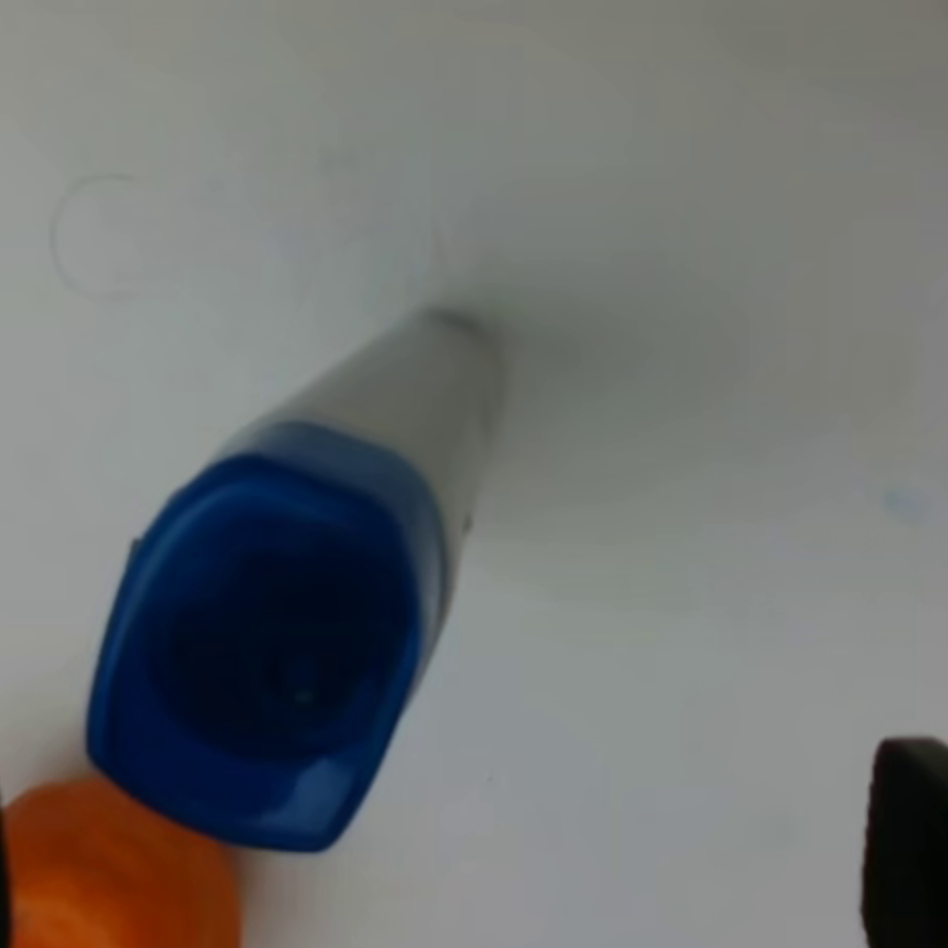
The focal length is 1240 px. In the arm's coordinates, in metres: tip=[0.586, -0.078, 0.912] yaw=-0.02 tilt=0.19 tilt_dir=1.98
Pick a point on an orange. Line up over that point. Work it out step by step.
Orange: at (121, 895)
Going straight down, the gripper lands at: (442, 448)
Offset right in the image ≈ -0.067 m
Offset up in the image ≈ -0.091 m
Image right, in the arm's axes = (cos(yaw), sin(yaw)) = (cos(-0.02), sin(-0.02)) = (1.000, -0.020)
Image up, in the arm's axes = (-sin(yaw), cos(yaw)) = (0.020, 1.000)
Move = offset right × image right + offset up × image up = -0.067 × (1.000, -0.020) + (-0.091) × (0.020, 1.000) = (-0.069, -0.090) m
New position = tip + move = (0.586, -0.078) + (-0.069, -0.090) = (0.517, -0.168) m
Length of the move = √((-0.069)² + (-0.090)²) = 0.113 m
Lined up before moving (within 0.02 m)? 0.113 ≥ 0.02, so no
